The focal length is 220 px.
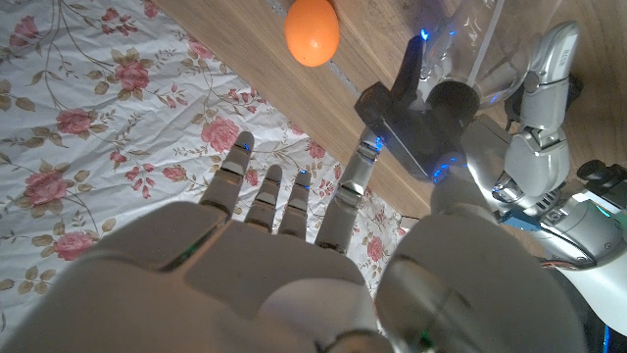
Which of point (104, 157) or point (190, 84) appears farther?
point (190, 84)

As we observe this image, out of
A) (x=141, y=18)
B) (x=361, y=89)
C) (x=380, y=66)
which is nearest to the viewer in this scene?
(x=380, y=66)

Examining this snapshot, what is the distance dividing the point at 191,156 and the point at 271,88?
0.234 m

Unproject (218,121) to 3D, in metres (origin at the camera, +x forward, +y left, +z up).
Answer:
(0.522, 0.234, 0.140)

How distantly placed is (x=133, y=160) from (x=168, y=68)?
19.5 centimetres

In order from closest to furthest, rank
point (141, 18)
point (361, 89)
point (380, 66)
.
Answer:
point (380, 66) < point (361, 89) < point (141, 18)

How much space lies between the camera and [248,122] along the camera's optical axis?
0.558 m

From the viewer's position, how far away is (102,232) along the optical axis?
41.0 centimetres

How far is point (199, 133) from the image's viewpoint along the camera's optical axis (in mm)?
500

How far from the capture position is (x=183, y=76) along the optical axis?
486mm

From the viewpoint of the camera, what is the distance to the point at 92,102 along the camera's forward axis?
1.350 feet

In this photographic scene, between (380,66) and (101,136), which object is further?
(101,136)

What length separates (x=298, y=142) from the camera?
634 millimetres

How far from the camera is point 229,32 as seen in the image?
0.425 m

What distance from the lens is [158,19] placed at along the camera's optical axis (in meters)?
0.463

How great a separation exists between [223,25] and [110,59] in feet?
0.757

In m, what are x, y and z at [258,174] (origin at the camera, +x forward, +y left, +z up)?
(0.568, 0.153, 0.025)

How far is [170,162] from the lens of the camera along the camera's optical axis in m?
0.471

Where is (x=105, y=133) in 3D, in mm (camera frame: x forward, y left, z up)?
(418, 405, 90)

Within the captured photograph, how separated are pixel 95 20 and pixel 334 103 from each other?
18.79 inches

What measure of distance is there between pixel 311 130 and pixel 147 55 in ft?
1.262

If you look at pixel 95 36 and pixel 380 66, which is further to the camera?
pixel 95 36

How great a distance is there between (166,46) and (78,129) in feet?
0.733
